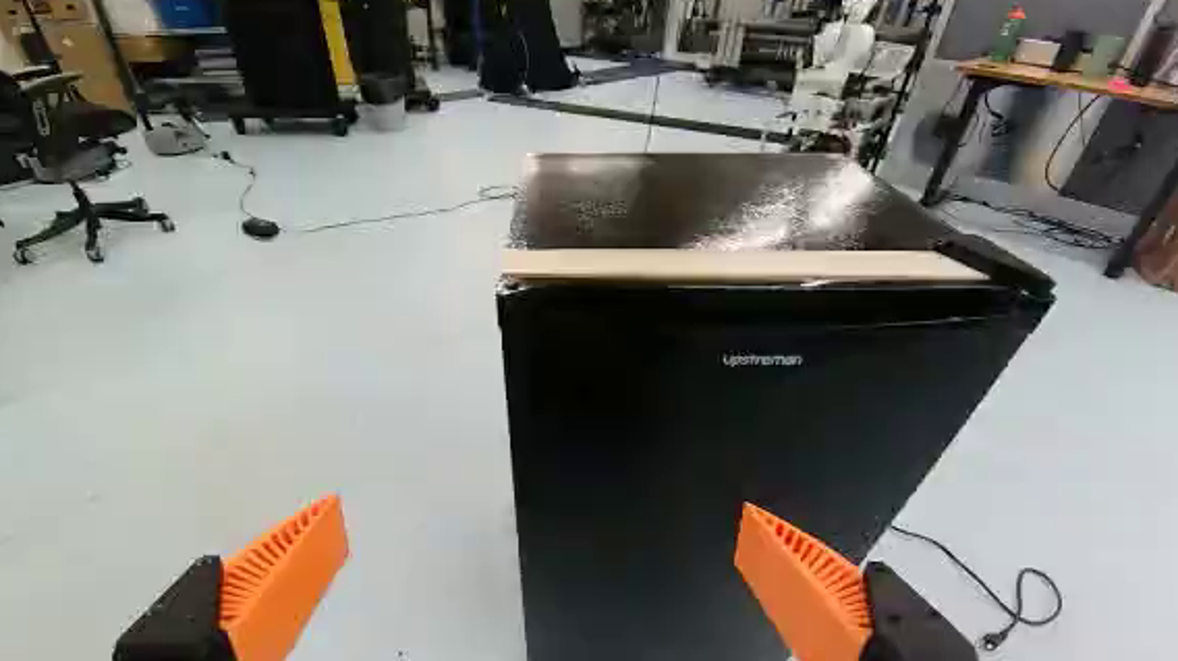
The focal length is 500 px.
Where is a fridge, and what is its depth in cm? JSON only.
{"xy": [712, 467], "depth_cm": 54.4}
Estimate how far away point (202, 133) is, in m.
3.783
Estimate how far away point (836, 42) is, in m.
2.262
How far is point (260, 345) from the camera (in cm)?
171.4
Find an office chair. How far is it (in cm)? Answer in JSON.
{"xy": [81, 166], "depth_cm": 195.7}
